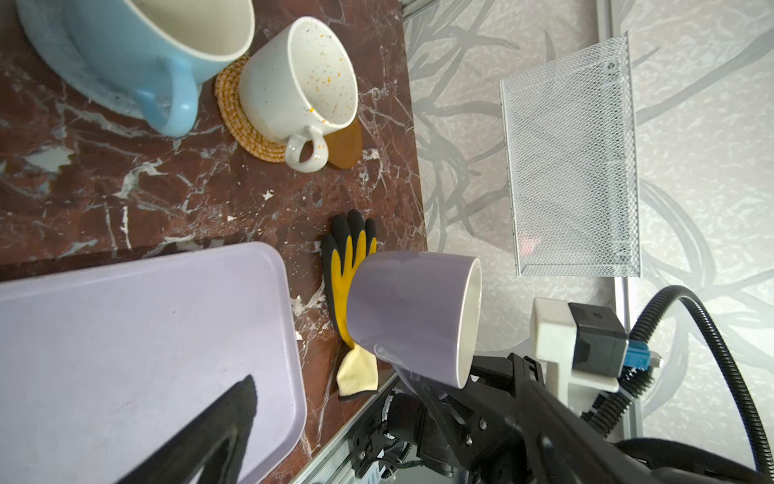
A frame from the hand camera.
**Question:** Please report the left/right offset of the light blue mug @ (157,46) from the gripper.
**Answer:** Left by 12.4 centimetres

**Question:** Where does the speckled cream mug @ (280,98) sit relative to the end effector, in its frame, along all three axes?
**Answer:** Left by 9.0 centimetres, up by 8.6 centimetres, forward by 20.9 centimetres

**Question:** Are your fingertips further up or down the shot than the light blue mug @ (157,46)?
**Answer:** Down

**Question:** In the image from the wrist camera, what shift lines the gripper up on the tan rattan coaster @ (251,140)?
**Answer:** Left by 14.1 centimetres, up by 4.7 centimetres

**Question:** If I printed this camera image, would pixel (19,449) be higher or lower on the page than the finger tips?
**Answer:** Lower

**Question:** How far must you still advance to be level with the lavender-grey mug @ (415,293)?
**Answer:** 8.6 centimetres

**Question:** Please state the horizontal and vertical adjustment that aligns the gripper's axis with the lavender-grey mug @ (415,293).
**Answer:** Right by 2.2 centimetres, down by 2.3 centimetres

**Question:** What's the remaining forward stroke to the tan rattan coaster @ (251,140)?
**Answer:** 24.8 centimetres

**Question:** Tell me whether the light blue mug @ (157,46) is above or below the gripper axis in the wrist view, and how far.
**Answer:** Up by 11.1 centimetres

